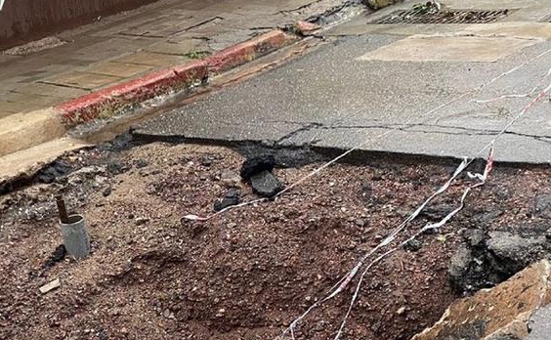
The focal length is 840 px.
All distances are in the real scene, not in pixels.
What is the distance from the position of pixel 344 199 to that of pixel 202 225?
33.1 inches

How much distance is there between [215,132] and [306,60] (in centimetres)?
219

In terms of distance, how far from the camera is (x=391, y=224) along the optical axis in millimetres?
4613

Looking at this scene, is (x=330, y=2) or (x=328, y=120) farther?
(x=330, y=2)

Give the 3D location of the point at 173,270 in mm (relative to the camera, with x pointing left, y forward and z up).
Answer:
(575, 4664, -563)

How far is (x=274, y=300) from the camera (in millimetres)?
4415

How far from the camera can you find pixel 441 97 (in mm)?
6419

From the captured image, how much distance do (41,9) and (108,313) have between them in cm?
569

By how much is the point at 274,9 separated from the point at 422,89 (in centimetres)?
365

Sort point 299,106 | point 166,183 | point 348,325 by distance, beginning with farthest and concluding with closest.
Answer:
point 299,106, point 166,183, point 348,325

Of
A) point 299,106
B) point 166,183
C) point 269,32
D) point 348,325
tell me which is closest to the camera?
point 348,325

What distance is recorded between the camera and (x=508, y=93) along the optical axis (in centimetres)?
631

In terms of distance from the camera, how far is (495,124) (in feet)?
18.5

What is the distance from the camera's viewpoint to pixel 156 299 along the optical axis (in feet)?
14.8

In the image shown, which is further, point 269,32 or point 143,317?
point 269,32

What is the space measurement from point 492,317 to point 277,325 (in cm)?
114

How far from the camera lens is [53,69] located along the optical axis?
318 inches

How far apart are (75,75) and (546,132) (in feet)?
14.2

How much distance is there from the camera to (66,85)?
7.48 m

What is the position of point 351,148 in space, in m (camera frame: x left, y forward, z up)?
(-0.49, 5.52, 0.14)

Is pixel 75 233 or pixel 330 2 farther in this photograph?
pixel 330 2

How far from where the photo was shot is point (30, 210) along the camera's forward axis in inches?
209

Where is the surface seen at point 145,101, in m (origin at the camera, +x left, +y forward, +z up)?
(1.15, 7.29, 0.60)
